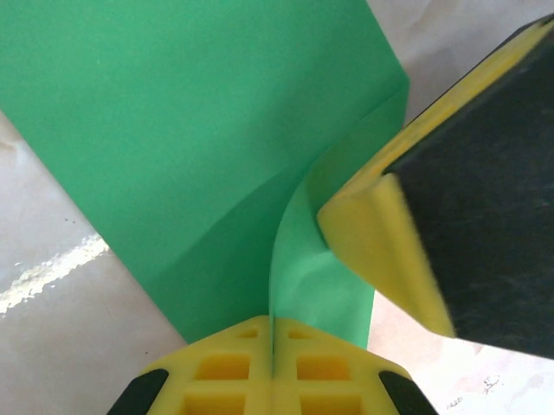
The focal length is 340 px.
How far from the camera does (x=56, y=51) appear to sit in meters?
0.077

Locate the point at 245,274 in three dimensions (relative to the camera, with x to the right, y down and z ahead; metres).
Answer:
(-0.007, 0.017, 0.092)

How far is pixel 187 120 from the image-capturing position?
0.282 ft

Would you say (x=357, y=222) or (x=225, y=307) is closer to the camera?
(x=357, y=222)

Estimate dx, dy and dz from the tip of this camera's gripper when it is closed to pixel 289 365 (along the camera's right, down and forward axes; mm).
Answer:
(3, -4, -27)

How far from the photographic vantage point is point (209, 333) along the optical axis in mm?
91

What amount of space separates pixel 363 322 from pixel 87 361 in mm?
76

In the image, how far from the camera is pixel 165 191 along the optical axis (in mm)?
86

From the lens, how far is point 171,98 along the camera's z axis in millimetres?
85

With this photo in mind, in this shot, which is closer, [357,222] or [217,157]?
[357,222]

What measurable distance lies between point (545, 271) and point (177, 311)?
0.077 meters

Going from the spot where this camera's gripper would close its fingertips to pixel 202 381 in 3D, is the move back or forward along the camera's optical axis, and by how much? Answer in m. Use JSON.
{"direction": "back", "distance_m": 0.033}

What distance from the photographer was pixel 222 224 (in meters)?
0.090

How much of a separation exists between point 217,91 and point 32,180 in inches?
1.91

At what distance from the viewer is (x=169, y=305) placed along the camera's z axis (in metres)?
0.087

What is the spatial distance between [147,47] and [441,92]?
87 mm

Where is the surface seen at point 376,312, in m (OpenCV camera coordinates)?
(0.032, 0.032, 0.105)

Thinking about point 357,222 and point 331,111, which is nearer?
point 357,222

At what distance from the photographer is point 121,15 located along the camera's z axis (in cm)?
8.0

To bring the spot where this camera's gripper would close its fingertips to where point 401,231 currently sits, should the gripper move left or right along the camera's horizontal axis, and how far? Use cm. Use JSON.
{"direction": "right", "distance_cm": 2.0}

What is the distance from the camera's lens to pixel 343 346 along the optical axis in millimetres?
74

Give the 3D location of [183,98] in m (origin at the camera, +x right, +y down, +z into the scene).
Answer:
(-0.022, -0.028, 0.085)

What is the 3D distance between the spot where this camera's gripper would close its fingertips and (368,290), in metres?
0.032
